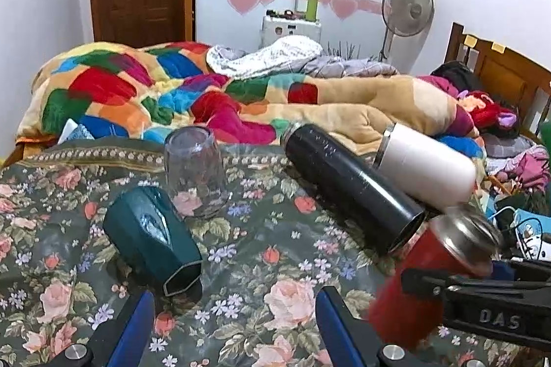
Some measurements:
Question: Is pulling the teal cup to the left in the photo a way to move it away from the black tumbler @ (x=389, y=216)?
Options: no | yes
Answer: yes

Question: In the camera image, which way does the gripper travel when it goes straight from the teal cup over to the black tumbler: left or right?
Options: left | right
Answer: right

